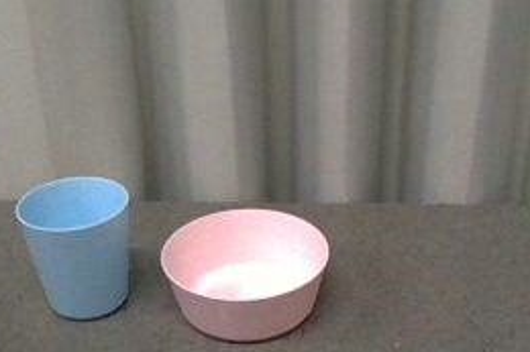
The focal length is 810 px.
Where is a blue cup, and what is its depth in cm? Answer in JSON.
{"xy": [74, 277], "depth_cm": 55.6}
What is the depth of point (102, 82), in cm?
68.3
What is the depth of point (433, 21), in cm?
67.2
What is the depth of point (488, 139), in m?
0.714
